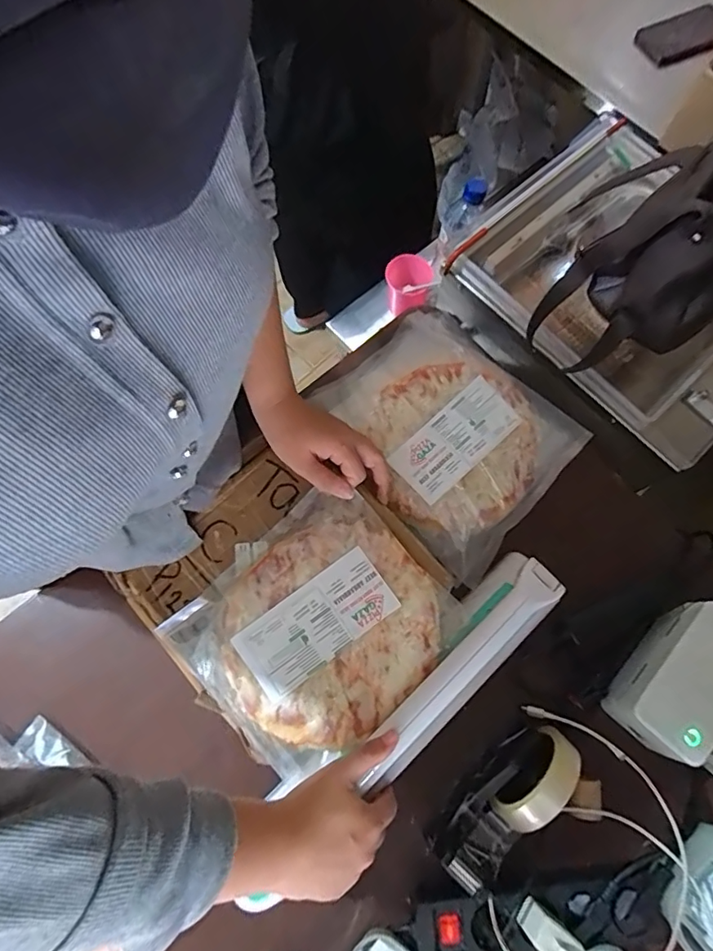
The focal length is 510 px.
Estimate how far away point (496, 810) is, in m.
0.463
